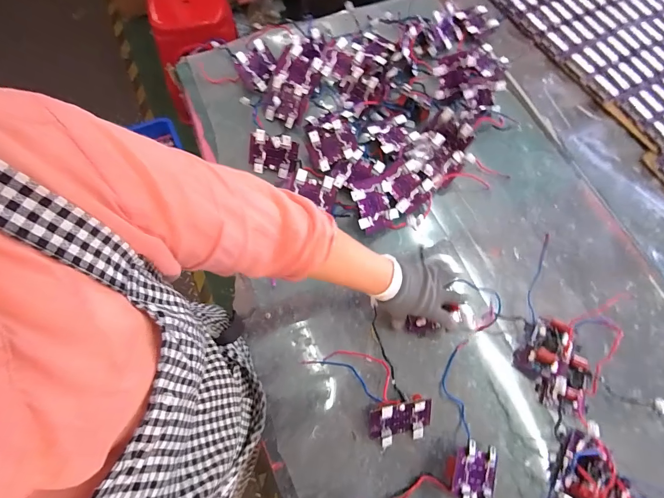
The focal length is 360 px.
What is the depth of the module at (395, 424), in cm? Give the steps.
Edge pixels: (368, 421), (430, 421)
Real size ≈ 9.6 cm
Size in pixels = 430 − 368 = 62 px
Distance from the camera = focal length × real size / size in pixels = 360 × 9.6 / 62 = 55.7 cm
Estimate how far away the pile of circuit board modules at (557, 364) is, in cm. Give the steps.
Edge pixels: (553, 318), (553, 407)
Real size ≈ 15.0 cm
Size in pixels = 407 − 318 = 89 px
Distance from the camera = focal length × real size / size in pixels = 360 × 15.0 / 89 = 60.7 cm
